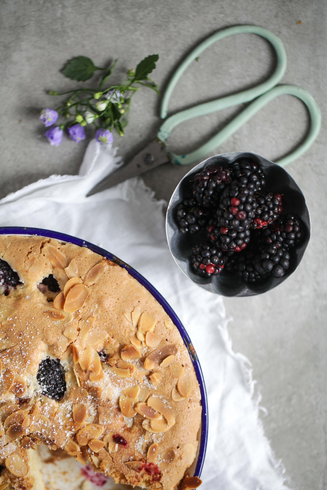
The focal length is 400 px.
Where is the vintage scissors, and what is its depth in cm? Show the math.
Pixel: (245, 96)
Edges: (90, 192), (285, 70)
Size in pixels = √((285 - 90)² + (192 - 70)²) = 230 px
True size ≈ 15.7 cm
Depth = focal length × true size / size in pixels = 400 × 15.7 / 230 = 27.3 cm
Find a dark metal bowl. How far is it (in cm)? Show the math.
Pixel: (190, 240)
Edges: (184, 273), (291, 177)
Size in pixels = √((291 - 184)² + (273 - 177)²) = 144 px
True size ≈ 8.7 cm
Depth = focal length × true size / size in pixels = 400 × 8.7 / 144 = 24.2 cm
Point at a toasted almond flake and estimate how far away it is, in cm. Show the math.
Pixel: (159, 356)
Edges: (144, 366), (175, 345)
Size in pixels = √((175 - 144)² + (366 - 345)²) = 37 px
True size ≈ 2.1 cm
Depth = focal length × true size / size in pixels = 400 × 2.1 / 37 = 22.7 cm
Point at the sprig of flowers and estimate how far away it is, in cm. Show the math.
Pixel: (95, 101)
Edges: (44, 133), (158, 57)
Size in pixels = √((158 - 44)² + (133 - 57)²) = 137 px
True size ≈ 9.2 cm
Depth = focal length × true size / size in pixels = 400 × 9.2 / 137 = 26.9 cm
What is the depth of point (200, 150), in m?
0.272
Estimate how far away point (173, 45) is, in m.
0.280
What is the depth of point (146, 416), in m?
0.219
